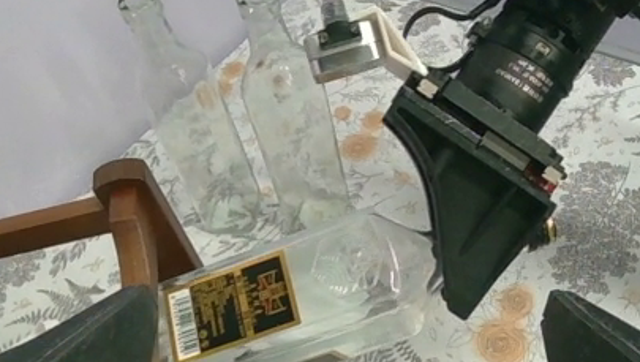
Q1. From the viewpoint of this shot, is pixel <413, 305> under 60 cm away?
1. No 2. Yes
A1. 2.

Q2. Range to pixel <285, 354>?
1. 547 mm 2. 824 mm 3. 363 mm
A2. 3.

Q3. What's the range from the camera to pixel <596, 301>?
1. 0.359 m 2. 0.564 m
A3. 2.

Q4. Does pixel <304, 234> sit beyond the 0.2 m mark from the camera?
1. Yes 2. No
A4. 1.

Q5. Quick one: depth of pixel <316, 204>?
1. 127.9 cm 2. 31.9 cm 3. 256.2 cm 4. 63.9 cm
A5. 4.

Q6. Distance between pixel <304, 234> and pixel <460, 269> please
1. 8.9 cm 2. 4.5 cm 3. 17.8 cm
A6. 1.

